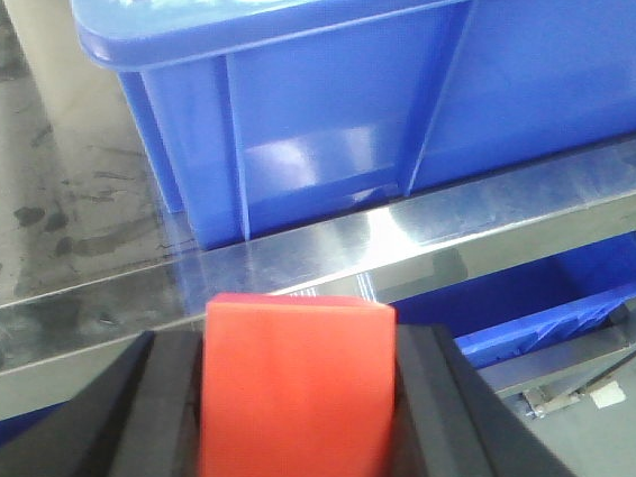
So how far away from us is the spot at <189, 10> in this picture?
About 18.2 cm
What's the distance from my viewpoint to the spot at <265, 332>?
About 9.6 cm
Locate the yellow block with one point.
Yellow block not visible
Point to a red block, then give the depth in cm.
<294, 403>, 9.7 cm
